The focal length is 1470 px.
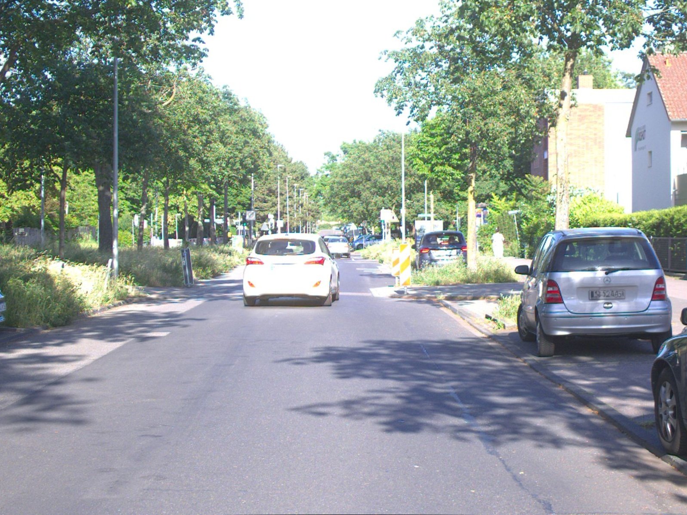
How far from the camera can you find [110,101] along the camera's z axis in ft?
138

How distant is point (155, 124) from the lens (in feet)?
133

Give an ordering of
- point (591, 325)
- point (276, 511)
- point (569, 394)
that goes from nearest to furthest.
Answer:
point (276, 511)
point (569, 394)
point (591, 325)

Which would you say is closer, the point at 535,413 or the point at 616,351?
the point at 535,413

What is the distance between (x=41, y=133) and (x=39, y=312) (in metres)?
17.7

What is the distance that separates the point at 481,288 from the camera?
3625cm

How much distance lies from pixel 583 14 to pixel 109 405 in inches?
478

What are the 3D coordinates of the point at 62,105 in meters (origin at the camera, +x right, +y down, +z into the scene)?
(-7.91, -4.26, 41.41)

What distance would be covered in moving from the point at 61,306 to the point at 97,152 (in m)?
16.3

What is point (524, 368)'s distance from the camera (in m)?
17.3

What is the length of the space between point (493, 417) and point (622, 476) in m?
3.05

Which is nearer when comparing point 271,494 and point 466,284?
point 271,494

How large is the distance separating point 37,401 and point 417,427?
3.84 metres

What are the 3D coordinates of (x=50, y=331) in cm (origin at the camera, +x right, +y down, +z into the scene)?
(-456, 115, 2286)

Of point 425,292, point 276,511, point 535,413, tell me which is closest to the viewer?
point 276,511

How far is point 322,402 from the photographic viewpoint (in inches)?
520

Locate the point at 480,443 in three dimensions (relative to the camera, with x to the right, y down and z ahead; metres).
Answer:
(1.03, 1.39, 11.06)

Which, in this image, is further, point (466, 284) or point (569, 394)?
point (466, 284)

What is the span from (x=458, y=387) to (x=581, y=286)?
354 cm

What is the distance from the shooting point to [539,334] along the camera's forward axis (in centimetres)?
2071

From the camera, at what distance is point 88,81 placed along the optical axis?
4073cm

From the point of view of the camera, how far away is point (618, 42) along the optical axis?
2709 centimetres

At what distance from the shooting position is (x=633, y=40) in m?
25.4
